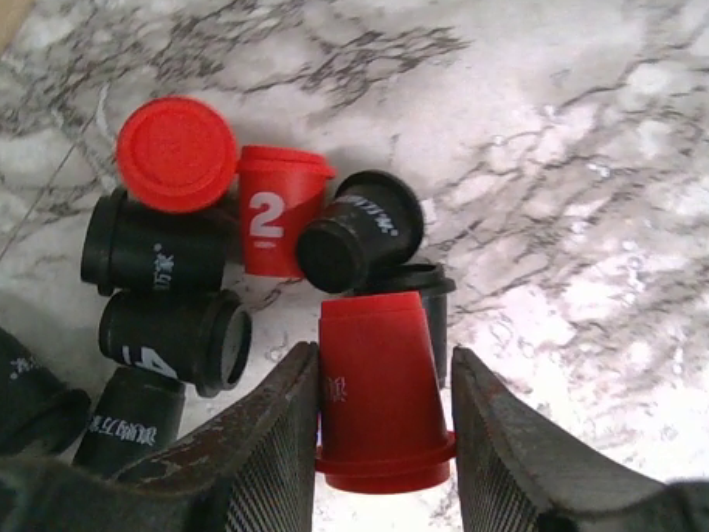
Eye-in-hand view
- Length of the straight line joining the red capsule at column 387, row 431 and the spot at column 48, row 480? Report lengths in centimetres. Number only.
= 9.5
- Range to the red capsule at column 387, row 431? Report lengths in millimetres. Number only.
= 129
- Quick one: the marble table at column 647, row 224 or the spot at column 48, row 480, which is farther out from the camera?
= marble table at column 647, row 224
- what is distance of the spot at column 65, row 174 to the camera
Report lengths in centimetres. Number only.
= 22.7
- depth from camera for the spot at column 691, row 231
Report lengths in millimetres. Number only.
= 249
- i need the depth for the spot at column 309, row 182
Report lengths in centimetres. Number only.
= 20.5
